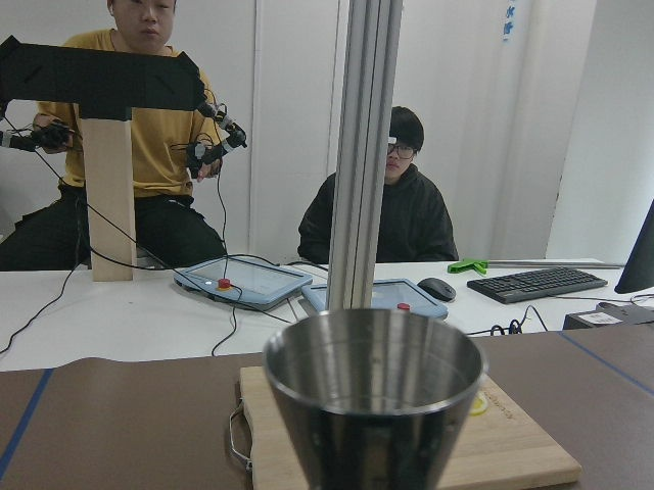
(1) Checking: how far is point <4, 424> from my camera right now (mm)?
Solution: 507 millimeters.
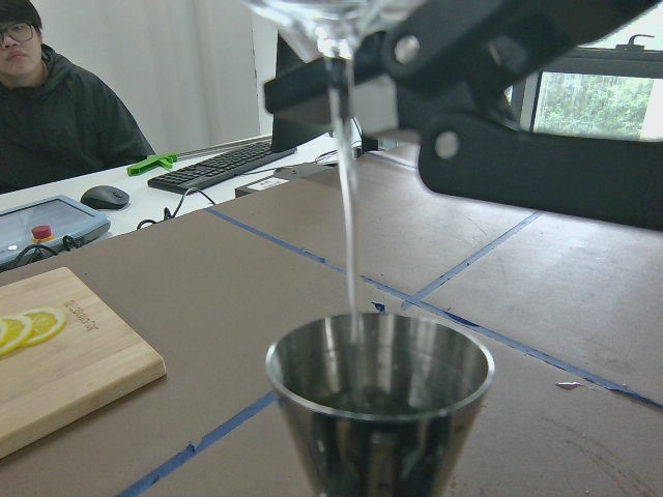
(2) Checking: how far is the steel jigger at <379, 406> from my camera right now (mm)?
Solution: 157 millimeters.
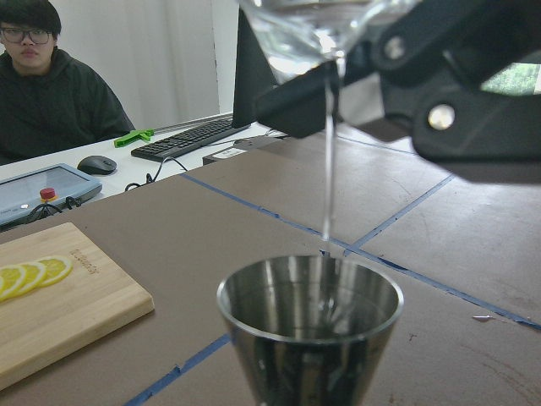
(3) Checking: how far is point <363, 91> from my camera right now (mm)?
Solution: 92 millimeters.
